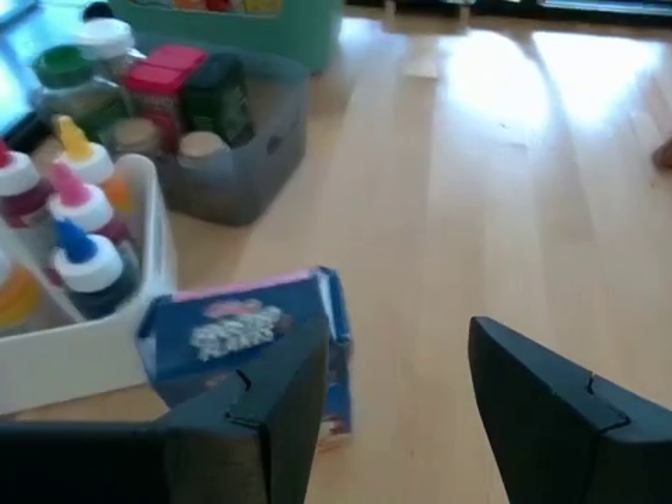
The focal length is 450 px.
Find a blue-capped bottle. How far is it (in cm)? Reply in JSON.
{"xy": [97, 275], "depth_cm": 22.5}
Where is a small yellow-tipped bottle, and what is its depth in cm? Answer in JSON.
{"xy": [86, 156], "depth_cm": 27.4}
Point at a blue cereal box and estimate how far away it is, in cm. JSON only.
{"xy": [209, 329], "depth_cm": 16.7}
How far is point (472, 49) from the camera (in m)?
0.583
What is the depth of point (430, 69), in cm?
55.0
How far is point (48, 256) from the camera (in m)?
0.298
